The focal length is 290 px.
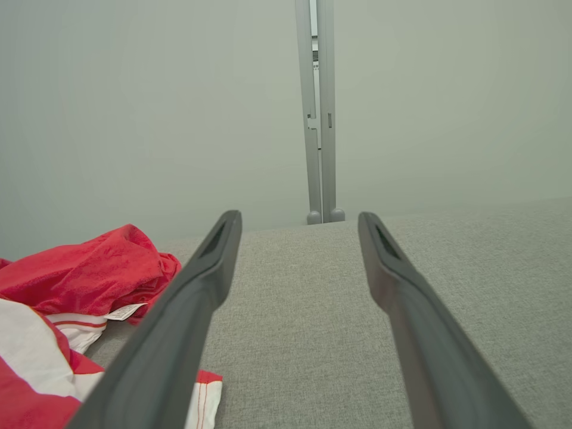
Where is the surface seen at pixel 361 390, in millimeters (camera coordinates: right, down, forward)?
(58, 136, 225)

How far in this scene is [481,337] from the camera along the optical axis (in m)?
0.252

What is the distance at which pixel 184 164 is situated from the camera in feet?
2.394

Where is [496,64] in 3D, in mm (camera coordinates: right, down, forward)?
(526, -376, 691)

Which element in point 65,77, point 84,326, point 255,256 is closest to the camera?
point 84,326

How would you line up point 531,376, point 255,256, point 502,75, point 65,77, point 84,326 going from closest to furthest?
point 531,376 → point 84,326 → point 255,256 → point 65,77 → point 502,75

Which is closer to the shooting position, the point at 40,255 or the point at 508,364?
the point at 508,364

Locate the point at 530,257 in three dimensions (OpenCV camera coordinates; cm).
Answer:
(29.6, 5.2, 34.1)

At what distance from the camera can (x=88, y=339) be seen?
28.2 centimetres

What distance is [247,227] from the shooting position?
82.1 centimetres

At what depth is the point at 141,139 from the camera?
694mm

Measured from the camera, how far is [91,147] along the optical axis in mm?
689

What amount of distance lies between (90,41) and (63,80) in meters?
0.108

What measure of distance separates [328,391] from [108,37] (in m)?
0.755

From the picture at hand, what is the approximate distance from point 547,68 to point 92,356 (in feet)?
3.588

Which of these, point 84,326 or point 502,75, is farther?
point 502,75

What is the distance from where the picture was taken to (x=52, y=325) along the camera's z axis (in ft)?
0.843

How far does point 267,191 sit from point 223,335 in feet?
1.741

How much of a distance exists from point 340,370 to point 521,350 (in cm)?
15.3

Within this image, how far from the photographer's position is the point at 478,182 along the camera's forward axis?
0.827 m

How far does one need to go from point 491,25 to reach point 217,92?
674 millimetres

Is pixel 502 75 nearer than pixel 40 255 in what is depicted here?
No

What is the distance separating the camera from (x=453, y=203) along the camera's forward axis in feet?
2.776
